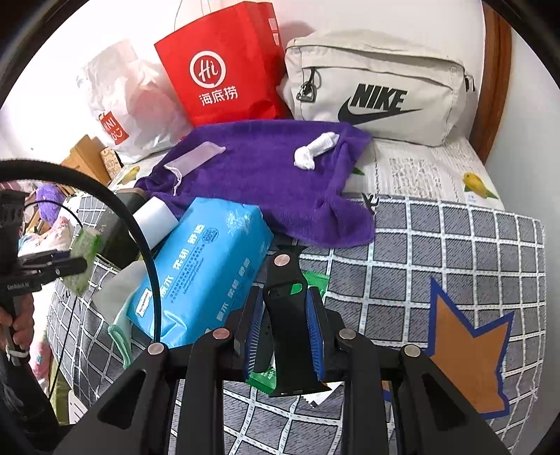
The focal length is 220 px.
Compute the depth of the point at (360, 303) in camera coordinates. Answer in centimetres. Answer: 18.7
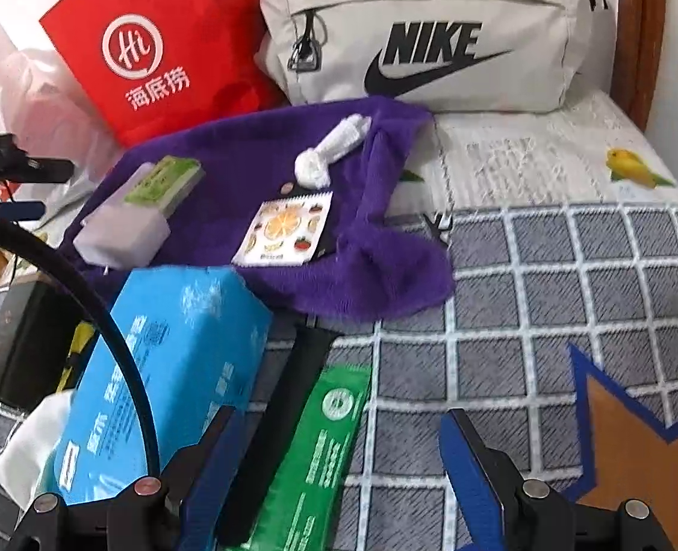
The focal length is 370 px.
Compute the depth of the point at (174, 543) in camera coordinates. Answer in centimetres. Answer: 5.5
